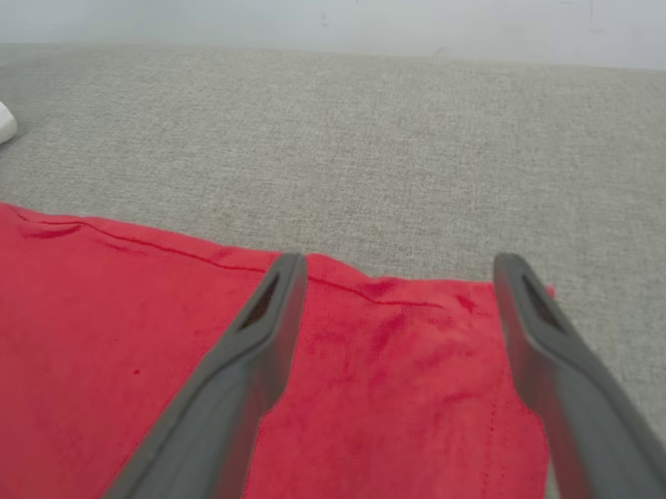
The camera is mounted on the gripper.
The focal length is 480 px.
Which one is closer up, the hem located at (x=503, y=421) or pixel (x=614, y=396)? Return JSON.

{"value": "pixel (x=614, y=396)"}

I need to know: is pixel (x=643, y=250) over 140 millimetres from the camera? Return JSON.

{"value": true}

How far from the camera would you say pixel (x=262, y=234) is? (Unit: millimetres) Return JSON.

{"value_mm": 209}

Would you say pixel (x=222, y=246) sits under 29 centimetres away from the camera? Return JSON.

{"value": true}

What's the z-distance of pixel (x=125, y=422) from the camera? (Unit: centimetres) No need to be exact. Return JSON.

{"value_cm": 16}

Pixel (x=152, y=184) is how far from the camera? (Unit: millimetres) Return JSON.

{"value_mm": 242}

